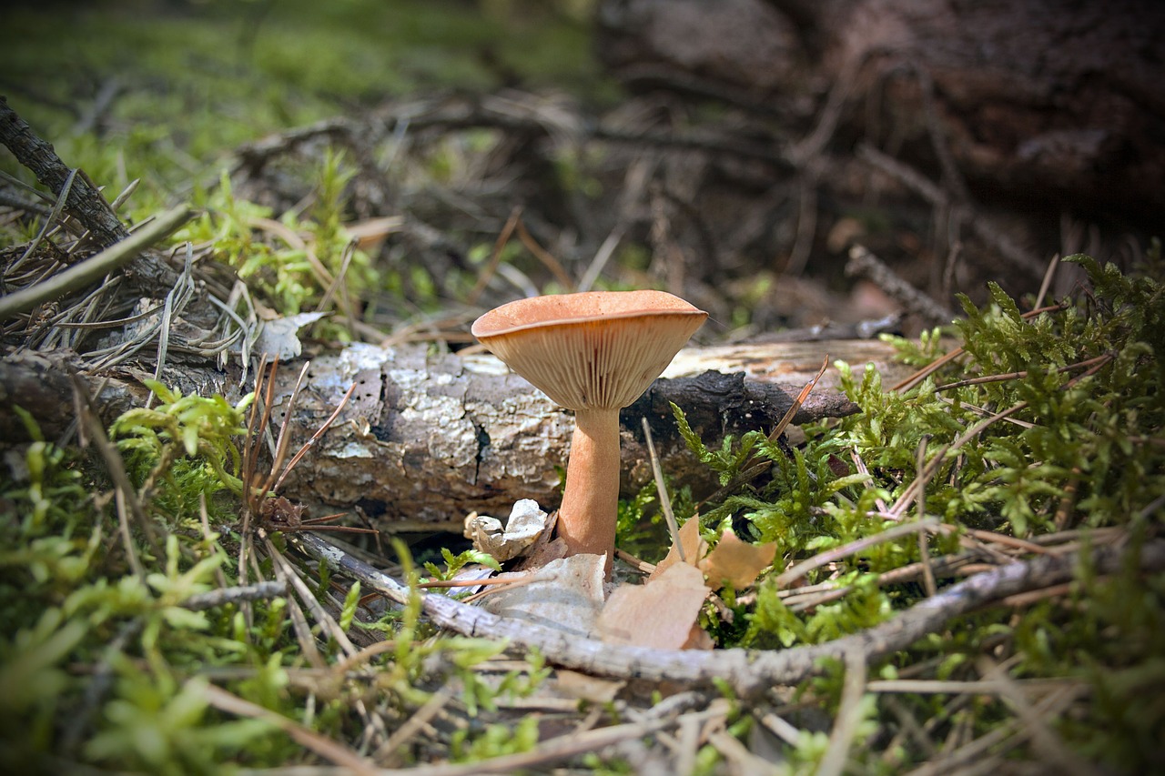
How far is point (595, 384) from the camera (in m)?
0.25
